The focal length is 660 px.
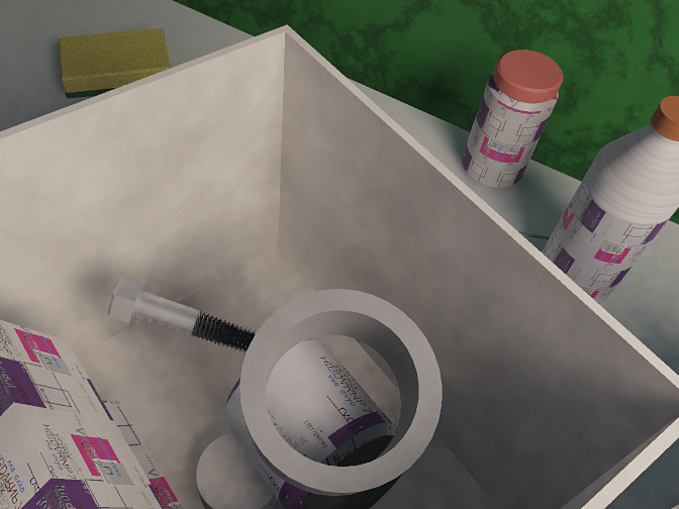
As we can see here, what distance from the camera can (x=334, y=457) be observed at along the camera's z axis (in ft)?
1.175

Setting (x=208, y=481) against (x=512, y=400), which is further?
(x=208, y=481)

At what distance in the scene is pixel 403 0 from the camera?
2.293ft

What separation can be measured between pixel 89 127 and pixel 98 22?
17.83 inches

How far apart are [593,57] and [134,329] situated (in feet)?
1.603

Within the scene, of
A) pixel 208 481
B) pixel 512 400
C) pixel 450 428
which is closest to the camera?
pixel 512 400

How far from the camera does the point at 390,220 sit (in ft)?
1.303

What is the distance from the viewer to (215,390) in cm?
48.5

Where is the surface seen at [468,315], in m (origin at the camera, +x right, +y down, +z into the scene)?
(0.073, 0.035, 0.376)

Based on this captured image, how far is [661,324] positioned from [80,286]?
46.3 cm

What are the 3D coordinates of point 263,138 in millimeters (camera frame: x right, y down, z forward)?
(-53, -80, 452)

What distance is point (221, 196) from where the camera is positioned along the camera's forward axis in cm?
46.8

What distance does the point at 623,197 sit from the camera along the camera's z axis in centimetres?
46.4

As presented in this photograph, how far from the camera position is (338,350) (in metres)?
0.515

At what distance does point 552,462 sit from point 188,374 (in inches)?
10.29

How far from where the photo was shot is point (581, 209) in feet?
1.651

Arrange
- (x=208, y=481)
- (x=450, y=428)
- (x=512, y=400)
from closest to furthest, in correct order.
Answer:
(x=512, y=400) < (x=208, y=481) < (x=450, y=428)

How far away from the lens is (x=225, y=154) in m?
0.438

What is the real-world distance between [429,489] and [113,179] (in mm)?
294

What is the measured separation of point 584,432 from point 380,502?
16.6 cm

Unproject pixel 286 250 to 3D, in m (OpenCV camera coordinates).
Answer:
(-0.045, -0.003, 0.555)
